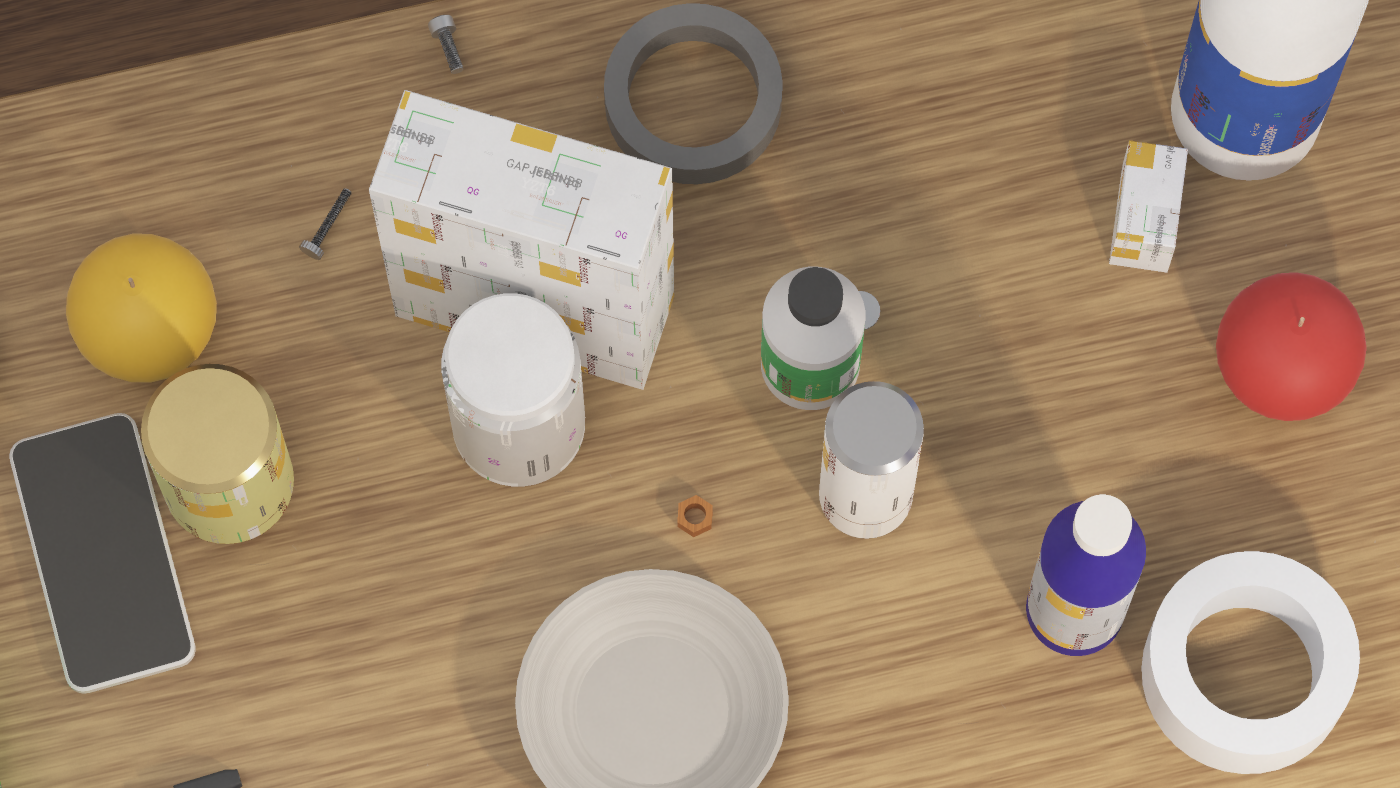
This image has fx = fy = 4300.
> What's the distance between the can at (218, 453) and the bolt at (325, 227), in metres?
The distance is about 0.20 m.
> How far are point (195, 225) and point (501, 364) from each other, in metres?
Looks like 0.26 m.
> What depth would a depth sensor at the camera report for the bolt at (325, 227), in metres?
I'd estimate 2.48 m.
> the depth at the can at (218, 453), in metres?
Depth: 2.33 m.
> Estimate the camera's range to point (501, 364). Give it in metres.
I'd estimate 2.32 m.
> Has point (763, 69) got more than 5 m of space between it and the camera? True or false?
False.
